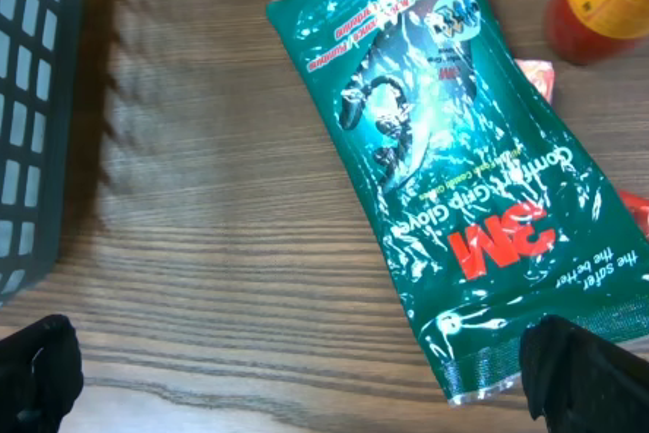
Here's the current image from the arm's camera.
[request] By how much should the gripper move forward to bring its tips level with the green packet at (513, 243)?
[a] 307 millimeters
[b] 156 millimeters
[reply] [b] 156 millimeters
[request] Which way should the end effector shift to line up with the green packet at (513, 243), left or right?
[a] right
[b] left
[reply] [a] right
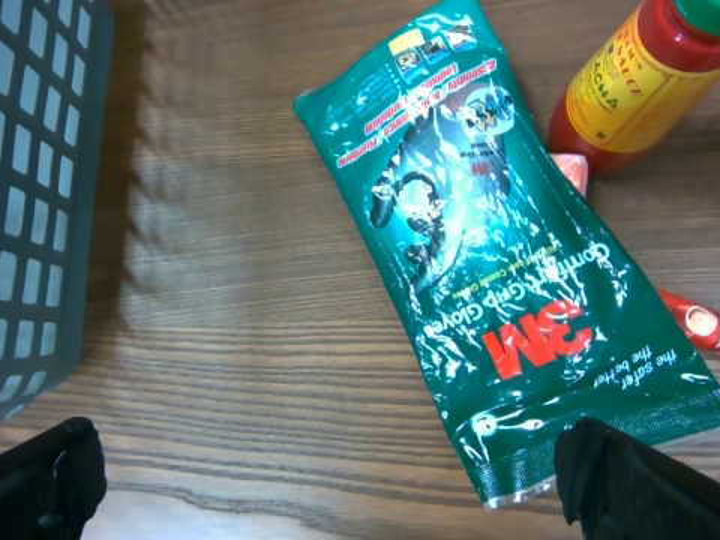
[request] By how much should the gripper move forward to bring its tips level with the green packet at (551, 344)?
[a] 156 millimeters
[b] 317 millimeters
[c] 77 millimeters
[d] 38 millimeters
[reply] [a] 156 millimeters
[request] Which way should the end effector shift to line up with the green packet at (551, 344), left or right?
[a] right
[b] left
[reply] [a] right
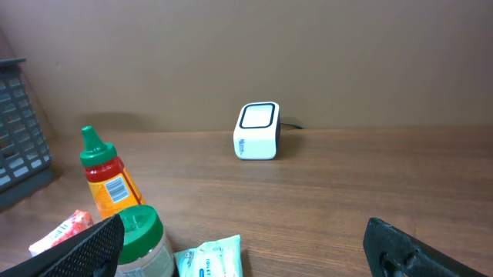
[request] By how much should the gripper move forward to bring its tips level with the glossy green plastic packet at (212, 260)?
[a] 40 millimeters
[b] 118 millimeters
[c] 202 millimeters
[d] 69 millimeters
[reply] [b] 118 millimeters
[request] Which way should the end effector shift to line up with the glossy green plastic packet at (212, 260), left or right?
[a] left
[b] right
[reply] [a] left
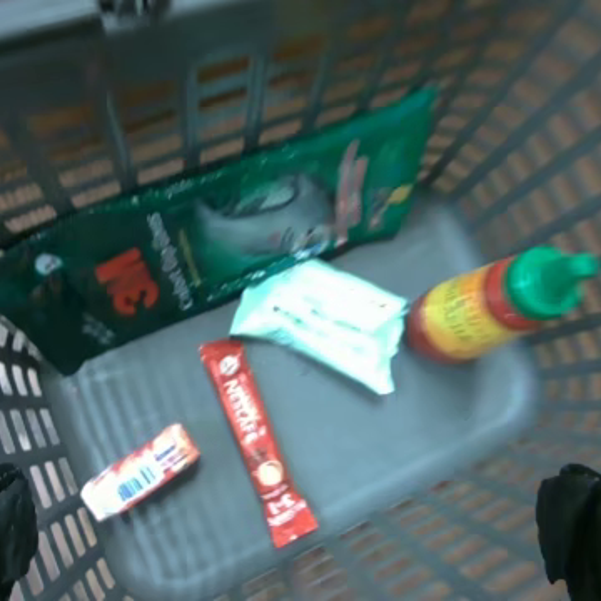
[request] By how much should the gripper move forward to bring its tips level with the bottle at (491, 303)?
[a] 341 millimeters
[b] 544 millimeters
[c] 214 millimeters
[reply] [c] 214 millimeters
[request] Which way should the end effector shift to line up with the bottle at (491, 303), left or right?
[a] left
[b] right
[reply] [b] right
